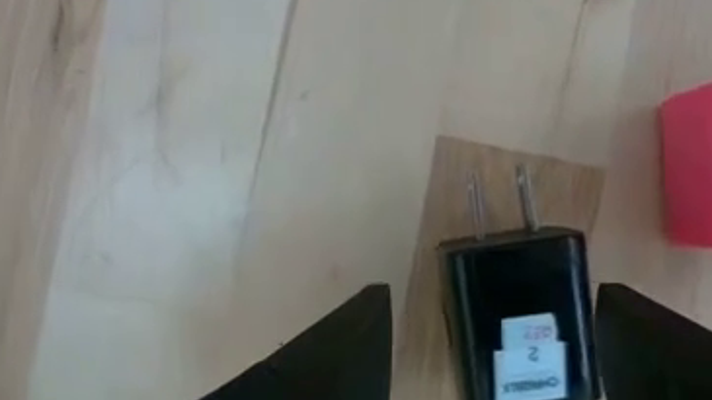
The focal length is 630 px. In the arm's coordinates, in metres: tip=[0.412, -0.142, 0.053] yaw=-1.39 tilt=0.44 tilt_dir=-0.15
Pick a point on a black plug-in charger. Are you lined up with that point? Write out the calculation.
Black plug-in charger: at (514, 272)
Spot straight below the gripper: (473, 300)
Gap right in the image ~ 0.009 m
Gap up in the image ~ 0.005 m
Image right, in the arm's axes = (cos(yaw), sin(yaw)) = (cos(-1.39), sin(-1.39)) = (0.180, -0.984)
Image up, in the arm's axes = (-sin(yaw), cos(yaw)) = (0.984, 0.180)
Move = gap right * image right + gap up * image up = 0.009 * (0.180, -0.984) + 0.005 * (0.984, 0.180) = (0.007, -0.008) m
New position = tip + move = (0.412, -0.142) + (0.007, -0.008) = (0.419, -0.150) m
Length of the move = sqrt(0.007**2 + (-0.008)**2) = 0.011 m
Lined up (within 0.02 m)? 0.011 < 0.02, so yes
